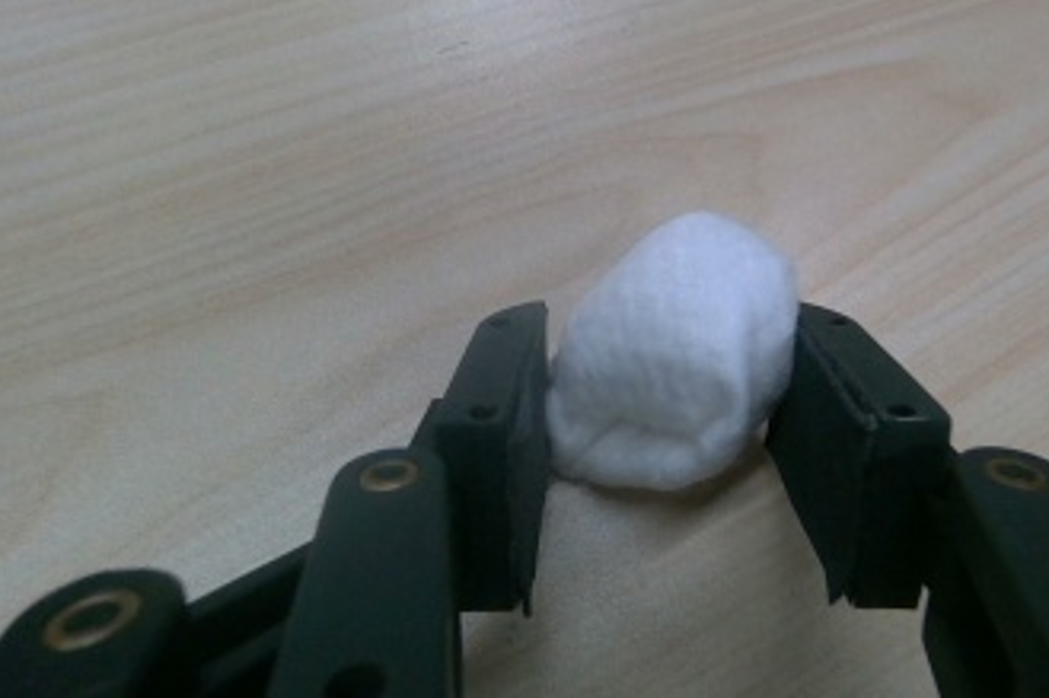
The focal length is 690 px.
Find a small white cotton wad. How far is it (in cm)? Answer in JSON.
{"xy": [674, 361], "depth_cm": 8.4}
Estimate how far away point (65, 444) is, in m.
0.106
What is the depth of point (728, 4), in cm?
16.0
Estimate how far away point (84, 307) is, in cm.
11.6
